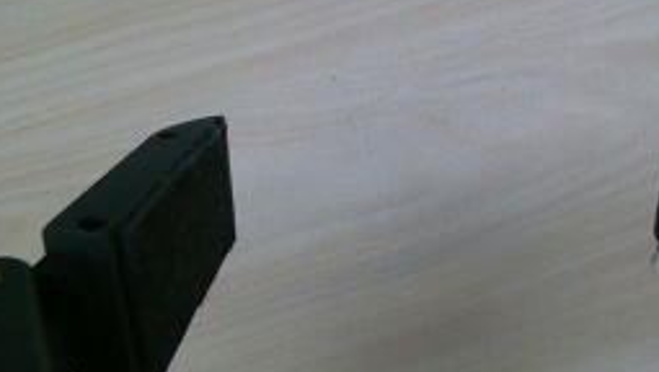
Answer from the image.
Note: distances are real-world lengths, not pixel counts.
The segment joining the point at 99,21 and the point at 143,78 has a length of 31mm.
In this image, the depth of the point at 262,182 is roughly 177mm.
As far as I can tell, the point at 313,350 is 162mm from the camera.
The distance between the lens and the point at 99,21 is 208mm.
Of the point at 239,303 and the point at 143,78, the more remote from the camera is the point at 143,78.
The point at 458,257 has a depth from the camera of 157mm.
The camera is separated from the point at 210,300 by 172mm.
